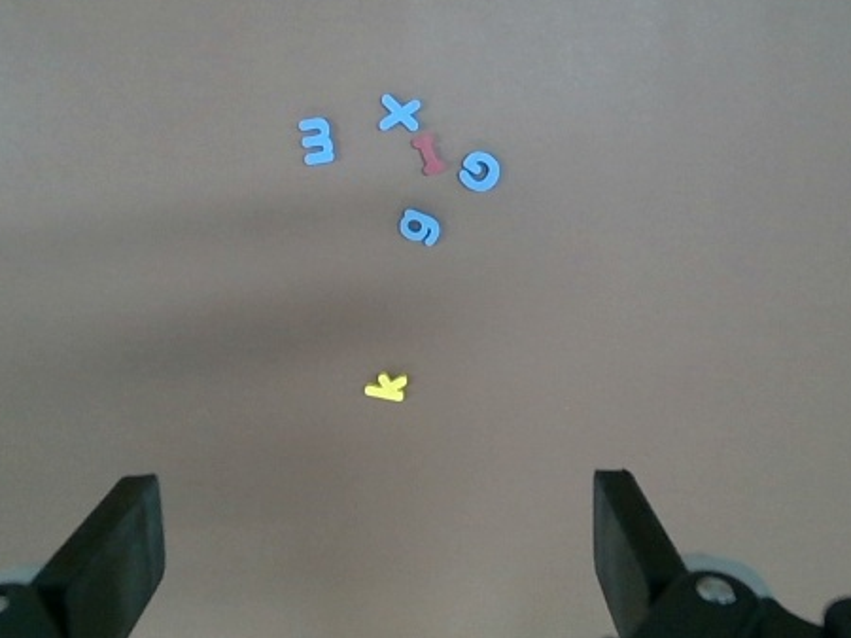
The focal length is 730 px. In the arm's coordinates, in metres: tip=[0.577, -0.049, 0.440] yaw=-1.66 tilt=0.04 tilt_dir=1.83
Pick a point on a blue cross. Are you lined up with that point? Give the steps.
Blue cross: pixel (399, 110)
Going straight down, the gripper lands at: (431, 220)
Offset right in the picture: about -0.024 m
Offset up in the picture: about 0.089 m
Picture right, in the arm's axes = (cos(yaw), sin(yaw)) = (cos(-1.66), sin(-1.66)) = (-0.089, -0.996)
Picture up, in the arm's axes = (-sin(yaw), cos(yaw)) = (0.996, -0.089)
Move = offset right * picture right + offset up * picture up = -0.024 * (-0.089, -0.996) + 0.089 * (0.996, -0.089) = (0.091, 0.016) m
Target = tip + move = (0.577, -0.049) + (0.091, 0.016) = (0.668, -0.033) m
Length of the move = sqrt(0.091^2 + 0.016^2) = 0.092 m
Lined up (within 0.02 m)? 0.092 >= 0.02, so no
